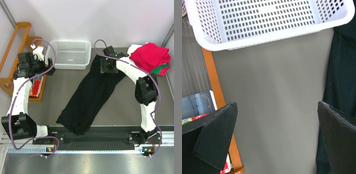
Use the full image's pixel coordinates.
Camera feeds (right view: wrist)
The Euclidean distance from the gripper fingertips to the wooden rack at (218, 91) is 0.243 m.
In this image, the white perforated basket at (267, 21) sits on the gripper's left.
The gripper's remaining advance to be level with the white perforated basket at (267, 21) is 0.316 m.
